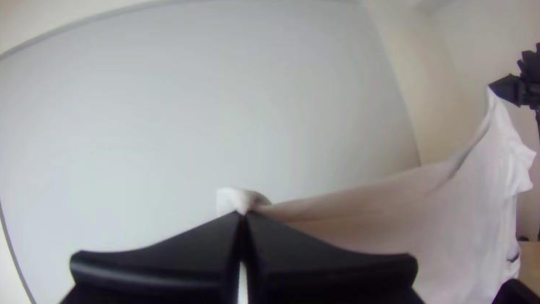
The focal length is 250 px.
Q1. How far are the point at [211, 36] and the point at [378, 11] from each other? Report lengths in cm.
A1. roughly 103.4cm

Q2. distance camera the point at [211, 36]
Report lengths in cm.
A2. roughly 83.6cm

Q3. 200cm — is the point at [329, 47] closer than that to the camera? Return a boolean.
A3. true

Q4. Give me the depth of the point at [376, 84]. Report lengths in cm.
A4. roughly 110.1cm

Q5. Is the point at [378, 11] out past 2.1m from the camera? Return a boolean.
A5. false

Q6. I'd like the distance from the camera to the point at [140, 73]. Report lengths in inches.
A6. roughly 28.9in

